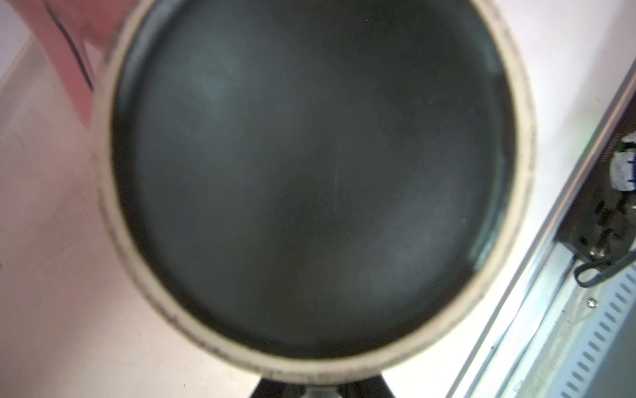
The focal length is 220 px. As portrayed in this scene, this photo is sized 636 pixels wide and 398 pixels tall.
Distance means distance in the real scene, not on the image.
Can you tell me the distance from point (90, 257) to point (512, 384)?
38.3 centimetres

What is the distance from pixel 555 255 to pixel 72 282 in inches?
16.49

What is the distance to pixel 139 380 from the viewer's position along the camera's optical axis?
170 millimetres

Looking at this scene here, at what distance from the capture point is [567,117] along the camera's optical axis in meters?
0.219

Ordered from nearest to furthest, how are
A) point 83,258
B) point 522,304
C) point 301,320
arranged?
point 301,320
point 83,258
point 522,304

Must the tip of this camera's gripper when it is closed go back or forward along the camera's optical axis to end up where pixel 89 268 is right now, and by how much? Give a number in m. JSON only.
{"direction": "forward", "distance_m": 0.069}

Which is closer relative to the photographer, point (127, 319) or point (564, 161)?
point (127, 319)

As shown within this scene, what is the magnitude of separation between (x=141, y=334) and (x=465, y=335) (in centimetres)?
27.7

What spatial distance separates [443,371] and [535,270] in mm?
129

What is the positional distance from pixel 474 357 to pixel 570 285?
12.1cm

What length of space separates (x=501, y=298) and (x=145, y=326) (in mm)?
312

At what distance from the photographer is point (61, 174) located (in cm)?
15.9

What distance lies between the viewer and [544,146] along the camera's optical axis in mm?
216

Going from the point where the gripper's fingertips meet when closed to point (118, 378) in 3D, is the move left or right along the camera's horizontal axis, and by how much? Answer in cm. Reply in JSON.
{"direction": "left", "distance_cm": 15.2}

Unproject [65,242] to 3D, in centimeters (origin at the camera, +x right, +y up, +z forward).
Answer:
(-18.4, -3.2, 16.0)

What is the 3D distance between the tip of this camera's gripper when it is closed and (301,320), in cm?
4.0

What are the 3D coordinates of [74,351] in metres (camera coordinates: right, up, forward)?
(-0.181, -0.107, 0.163)

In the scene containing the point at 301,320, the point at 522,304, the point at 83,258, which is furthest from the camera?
the point at 522,304

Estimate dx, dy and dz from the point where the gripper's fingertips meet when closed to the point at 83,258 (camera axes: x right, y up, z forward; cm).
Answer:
(-17.2, 0.8, 6.8)

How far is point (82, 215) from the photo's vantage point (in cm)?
16.1

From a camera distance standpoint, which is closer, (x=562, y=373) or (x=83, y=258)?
(x=83, y=258)

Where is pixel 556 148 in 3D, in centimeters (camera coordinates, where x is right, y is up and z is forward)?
(23.3, 4.3, 21.8)

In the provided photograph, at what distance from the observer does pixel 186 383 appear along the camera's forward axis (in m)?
0.174

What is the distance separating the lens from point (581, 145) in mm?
222

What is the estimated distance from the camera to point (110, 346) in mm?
166

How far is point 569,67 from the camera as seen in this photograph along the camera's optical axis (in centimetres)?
21.7

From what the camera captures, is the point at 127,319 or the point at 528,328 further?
the point at 528,328
